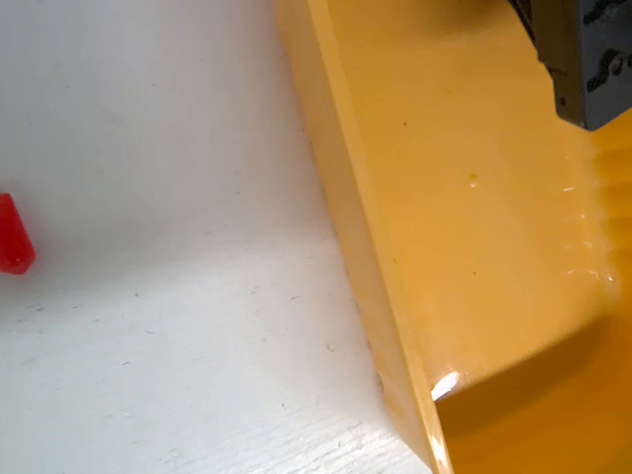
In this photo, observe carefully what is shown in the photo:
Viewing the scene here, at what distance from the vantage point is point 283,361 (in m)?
0.204

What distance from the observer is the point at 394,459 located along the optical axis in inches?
8.56

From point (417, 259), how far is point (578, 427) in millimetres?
104

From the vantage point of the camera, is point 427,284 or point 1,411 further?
point 427,284

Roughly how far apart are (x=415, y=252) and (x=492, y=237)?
4.1 cm

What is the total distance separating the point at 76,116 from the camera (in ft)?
0.605

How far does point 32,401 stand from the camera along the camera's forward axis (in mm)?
178

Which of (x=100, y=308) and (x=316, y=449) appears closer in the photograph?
(x=100, y=308)

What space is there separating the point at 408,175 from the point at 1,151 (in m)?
0.147

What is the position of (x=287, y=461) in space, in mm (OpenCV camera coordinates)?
(-11, 86, 204)

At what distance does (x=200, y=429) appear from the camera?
0.636 feet

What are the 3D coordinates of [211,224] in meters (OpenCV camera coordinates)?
(-0.038, -0.003, 0.197)

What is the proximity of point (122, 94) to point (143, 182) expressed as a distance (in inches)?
1.14

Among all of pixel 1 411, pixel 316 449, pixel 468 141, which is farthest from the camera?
pixel 468 141

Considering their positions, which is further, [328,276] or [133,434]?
[328,276]

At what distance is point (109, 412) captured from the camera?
0.185 metres

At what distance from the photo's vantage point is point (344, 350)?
0.212m

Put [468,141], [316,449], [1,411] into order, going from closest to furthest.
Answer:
[1,411] < [316,449] < [468,141]

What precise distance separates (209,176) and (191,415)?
0.276 ft

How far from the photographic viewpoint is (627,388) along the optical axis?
0.225 metres

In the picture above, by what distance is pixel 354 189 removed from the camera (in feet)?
0.487

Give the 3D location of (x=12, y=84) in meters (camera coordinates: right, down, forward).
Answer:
(-0.098, -0.045, 0.179)

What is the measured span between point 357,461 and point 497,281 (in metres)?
0.100
